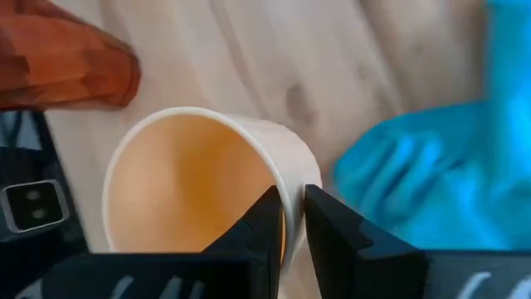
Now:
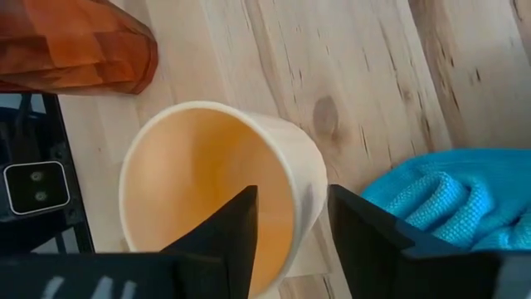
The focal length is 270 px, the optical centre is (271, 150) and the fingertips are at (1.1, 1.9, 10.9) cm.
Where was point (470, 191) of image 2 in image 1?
[420, 147]
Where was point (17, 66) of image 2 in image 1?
[5, 85]
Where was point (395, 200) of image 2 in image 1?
[362, 165]
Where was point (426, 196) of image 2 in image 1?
[386, 158]
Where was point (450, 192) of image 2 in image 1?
[404, 149]
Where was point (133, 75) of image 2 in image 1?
[118, 88]
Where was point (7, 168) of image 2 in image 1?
[3, 189]
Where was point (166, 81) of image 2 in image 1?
[150, 92]
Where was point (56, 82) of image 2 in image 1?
[45, 97]
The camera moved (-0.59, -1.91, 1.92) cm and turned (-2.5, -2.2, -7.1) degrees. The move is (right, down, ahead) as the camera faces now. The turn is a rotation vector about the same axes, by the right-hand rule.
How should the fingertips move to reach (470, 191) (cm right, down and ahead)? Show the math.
In image 1: (420, 147)
Lens distortion: small
With the camera's turn undone = (420, 147) rotated by (2.5, 2.2, 7.1) degrees = (434, 155)
Disparity in x = 434 - 470 = -36 px
Pixels from centre = 434 - 271 = 163 px
Depth = (focal length * move right - pixels from centre * move ahead) / disparity = (270 * (-0.59) - 163 * 1.92) / (-36) = (-159.3 - 312.96) / (-36) = -472.26 / (-36) = 13.1 cm
Right of the camera = (x - centre x) * depth / focal length = (470 - 271) * 13.1 / 270 = 9.7 cm
Down from the camera = (y - centre y) * depth / focal length = (191 - 150) * 13.1 / 270 = 2.0 cm
Offset = (right, down, depth) - fingertips = (9.7, 2.0, 13.1) - (1.1, 1.9, 10.9) = (8.6, 0.1, 2.2) cm
Between the fingers? no
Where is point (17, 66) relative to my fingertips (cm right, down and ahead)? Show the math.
In image 1: (5, 85)
Lens distortion: small
With the camera's turn undone = (5, 85) rotated by (2.5, 2.2, 7.1) degrees = (32, 44)
Disparity in y = 44 - 66 = -22 px
Pixels from centre = 44 - 150 = -106 px
Depth = (focal length * move down - pixels from centre * move ahead) / disparity = (270 * (-1.91) - (-106) * 1.92) / (-22) = (-515.7 - (-203.52)) / (-22) = -312.18 / (-22) = 14.2 cm
Right of the camera: about -13.6 cm
Down from the camera: about -4.5 cm
Offset = (right, down, depth) - fingertips = (-13.6, -4.5, 14.2) - (1.1, 1.9, 10.9) = (-14.7, -6.4, 3.3) cm
Between the fingers? no
